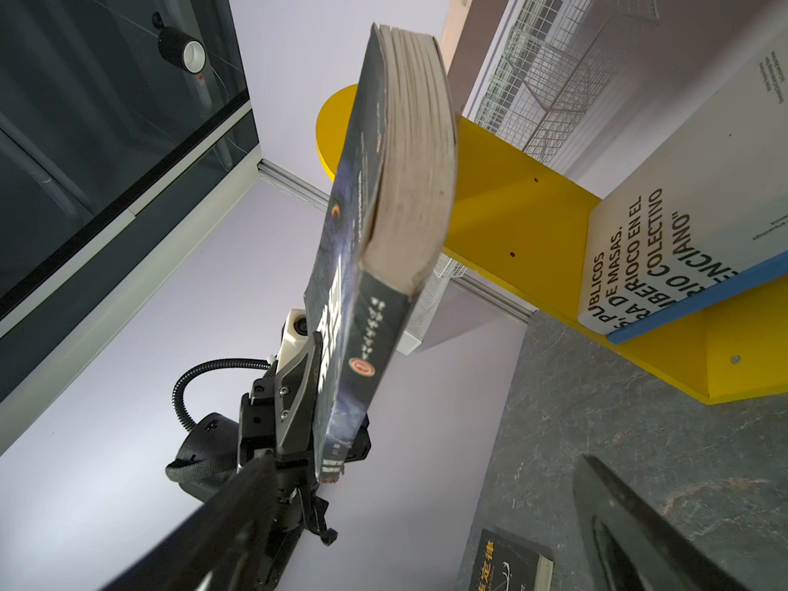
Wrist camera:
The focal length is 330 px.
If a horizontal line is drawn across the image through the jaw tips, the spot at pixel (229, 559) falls below it.
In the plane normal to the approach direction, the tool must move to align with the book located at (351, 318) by 0.016 metres left and 0.046 metres up.
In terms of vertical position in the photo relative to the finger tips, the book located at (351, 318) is further up.
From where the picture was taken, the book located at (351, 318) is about 0.078 metres away.
